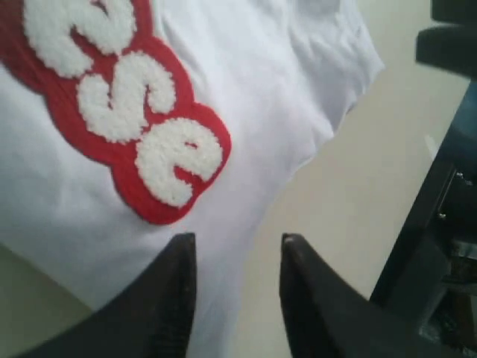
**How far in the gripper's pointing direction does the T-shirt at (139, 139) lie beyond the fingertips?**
0.058 m

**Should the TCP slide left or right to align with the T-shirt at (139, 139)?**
Left

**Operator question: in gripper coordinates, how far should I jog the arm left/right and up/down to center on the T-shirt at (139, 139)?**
0.046 m left, 0.023 m up

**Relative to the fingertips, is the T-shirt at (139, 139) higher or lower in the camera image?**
Higher

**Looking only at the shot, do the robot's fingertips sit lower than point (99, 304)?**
No

